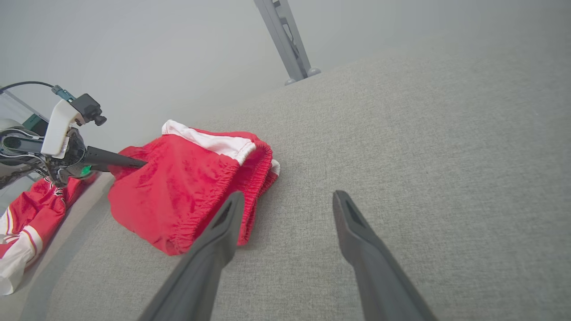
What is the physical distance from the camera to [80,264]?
285 mm

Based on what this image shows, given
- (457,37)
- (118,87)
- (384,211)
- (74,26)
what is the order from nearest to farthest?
(384,211) < (457,37) < (74,26) < (118,87)

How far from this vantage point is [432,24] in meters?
0.505

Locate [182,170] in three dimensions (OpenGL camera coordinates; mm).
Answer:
(-104, 8, -223)

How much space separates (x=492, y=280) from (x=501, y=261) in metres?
0.012

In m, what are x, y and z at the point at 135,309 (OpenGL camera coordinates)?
(-0.143, -0.125, -0.205)

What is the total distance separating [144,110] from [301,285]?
2.853 ft

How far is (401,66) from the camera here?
0.867 ft

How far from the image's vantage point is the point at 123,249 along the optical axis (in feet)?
0.858

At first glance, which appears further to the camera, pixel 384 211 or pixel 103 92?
pixel 103 92

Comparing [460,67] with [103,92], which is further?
[103,92]

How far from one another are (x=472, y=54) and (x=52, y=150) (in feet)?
1.670

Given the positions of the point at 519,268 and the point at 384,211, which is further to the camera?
the point at 384,211

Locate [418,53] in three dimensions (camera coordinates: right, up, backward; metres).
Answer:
(0.168, 0.158, -0.270)

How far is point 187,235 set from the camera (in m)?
0.170

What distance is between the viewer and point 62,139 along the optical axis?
272mm

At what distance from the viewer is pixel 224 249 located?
0.082 metres

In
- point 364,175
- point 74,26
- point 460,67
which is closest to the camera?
point 364,175

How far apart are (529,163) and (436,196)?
0.063m

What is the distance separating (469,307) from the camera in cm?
11.1

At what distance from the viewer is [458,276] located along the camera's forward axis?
0.396ft

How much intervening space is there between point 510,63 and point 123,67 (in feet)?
2.885

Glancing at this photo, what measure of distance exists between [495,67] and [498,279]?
0.683ft
